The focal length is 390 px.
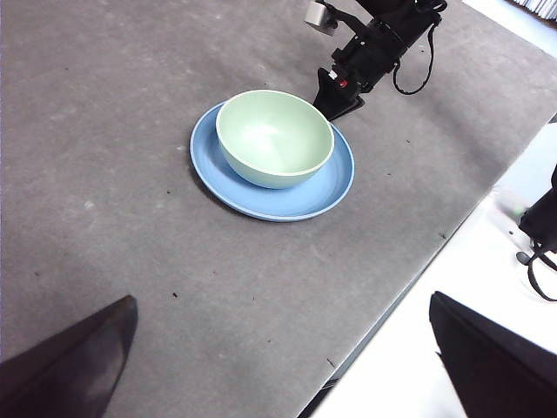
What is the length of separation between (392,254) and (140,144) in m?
0.325

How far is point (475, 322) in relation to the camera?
0.099m

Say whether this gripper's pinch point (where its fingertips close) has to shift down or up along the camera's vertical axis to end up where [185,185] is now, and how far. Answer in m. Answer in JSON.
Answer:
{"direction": "up", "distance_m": 0.057}

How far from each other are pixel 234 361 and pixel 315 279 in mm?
117

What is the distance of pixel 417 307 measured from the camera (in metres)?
0.423

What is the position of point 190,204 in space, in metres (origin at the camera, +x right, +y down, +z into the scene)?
(-0.105, -0.006, 0.438)

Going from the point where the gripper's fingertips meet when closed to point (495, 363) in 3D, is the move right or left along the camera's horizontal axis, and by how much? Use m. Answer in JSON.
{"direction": "right", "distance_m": 0.046}

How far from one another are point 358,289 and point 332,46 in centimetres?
46.0

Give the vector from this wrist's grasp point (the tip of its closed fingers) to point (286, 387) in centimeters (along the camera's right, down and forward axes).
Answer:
(0.1, 12.7, 22.6)

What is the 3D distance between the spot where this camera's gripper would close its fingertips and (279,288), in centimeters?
28.3

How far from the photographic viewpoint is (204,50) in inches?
24.11

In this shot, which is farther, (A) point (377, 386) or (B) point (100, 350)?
(A) point (377, 386)

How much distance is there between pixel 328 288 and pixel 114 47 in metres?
0.458

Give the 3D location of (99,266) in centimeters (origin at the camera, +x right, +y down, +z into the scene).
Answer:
(-17.6, 5.5, 37.6)

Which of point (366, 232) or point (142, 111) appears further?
point (142, 111)

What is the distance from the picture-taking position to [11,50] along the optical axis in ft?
1.721

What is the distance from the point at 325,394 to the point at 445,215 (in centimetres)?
27.8

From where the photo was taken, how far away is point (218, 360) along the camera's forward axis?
350 millimetres

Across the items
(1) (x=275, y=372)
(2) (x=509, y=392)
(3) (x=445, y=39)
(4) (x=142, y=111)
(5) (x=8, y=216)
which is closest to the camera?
(2) (x=509, y=392)

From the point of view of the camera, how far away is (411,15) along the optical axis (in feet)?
1.509

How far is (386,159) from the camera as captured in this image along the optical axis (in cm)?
54.9

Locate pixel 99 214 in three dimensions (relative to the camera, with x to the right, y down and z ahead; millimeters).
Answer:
(-191, 5, 408)

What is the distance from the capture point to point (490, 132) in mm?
637

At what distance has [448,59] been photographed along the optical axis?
74.7cm

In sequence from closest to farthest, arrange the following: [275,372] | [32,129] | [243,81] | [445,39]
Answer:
1. [275,372]
2. [32,129]
3. [243,81]
4. [445,39]

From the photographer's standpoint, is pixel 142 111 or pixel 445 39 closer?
pixel 142 111

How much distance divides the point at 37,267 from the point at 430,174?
0.478 meters
